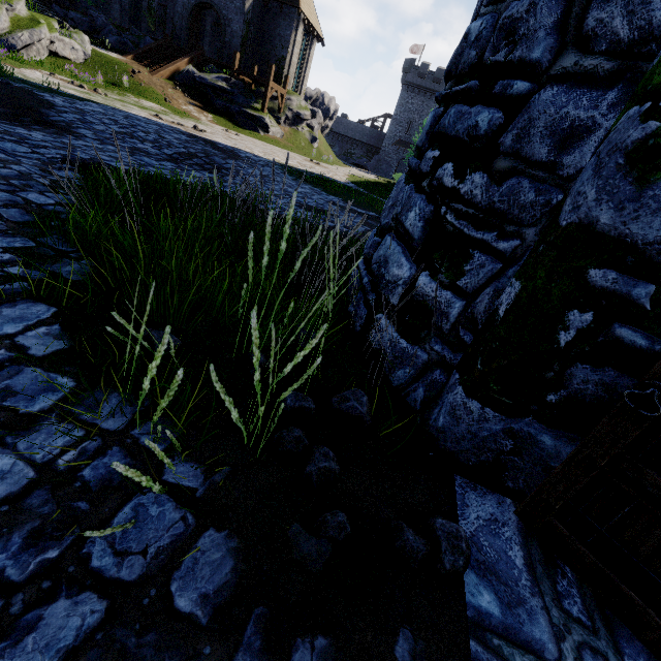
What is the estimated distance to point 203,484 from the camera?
63.2 inches

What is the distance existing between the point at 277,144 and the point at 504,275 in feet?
93.4

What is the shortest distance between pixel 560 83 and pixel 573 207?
3.72 feet

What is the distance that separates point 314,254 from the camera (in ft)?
14.9

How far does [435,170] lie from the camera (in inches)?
114

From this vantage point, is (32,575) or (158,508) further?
(158,508)

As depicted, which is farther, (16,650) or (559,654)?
(559,654)

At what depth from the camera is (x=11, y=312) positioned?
86.3 inches

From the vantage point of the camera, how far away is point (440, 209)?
271cm

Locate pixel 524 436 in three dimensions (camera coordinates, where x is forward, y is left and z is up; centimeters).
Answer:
(197, -115, -63)

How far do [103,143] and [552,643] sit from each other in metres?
10.1

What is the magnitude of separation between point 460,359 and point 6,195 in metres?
4.74

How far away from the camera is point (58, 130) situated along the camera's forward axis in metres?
7.01

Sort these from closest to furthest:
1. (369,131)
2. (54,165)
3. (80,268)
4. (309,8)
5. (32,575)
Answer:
(32,575) < (80,268) < (54,165) < (309,8) < (369,131)

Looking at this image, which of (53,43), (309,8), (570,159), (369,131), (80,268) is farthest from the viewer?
(369,131)

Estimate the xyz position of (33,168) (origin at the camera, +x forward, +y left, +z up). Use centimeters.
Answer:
(443, 398, 216)

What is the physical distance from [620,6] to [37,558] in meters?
3.87

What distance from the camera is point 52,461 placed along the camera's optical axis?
58.6 inches

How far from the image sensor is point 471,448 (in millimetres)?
2096

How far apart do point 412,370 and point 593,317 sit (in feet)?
4.40

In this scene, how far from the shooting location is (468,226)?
2.48m

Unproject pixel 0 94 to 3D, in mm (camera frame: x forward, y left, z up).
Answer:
(7520, 7508, 5369)

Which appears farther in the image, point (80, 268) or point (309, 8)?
point (309, 8)
